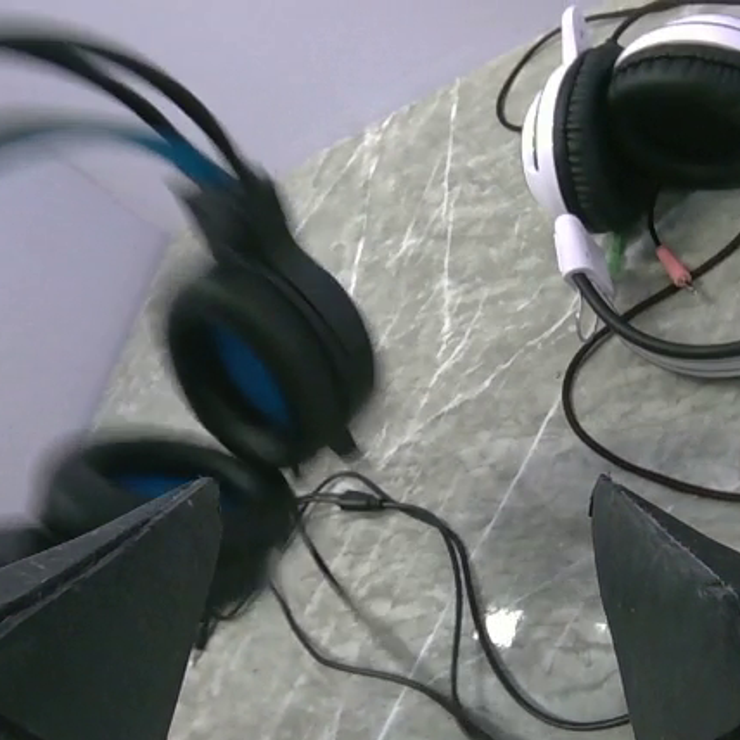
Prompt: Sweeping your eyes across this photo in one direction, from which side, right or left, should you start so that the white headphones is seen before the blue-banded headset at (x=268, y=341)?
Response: right

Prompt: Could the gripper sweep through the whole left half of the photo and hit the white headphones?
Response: no

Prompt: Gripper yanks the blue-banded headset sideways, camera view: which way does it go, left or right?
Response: right

